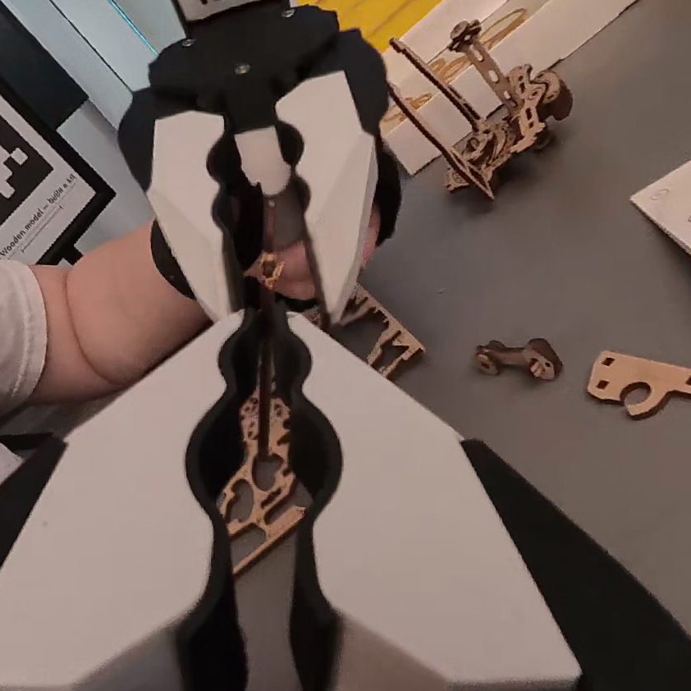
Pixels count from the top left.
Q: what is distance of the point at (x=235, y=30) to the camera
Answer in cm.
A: 25.6 cm.
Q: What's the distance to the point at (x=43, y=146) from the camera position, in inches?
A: 38.5 in.
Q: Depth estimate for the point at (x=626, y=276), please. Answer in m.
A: 0.263 m.
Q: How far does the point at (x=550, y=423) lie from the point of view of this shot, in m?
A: 0.234 m.
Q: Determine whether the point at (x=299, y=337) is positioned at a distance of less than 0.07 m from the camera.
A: No.
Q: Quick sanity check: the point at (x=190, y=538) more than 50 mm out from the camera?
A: Yes.
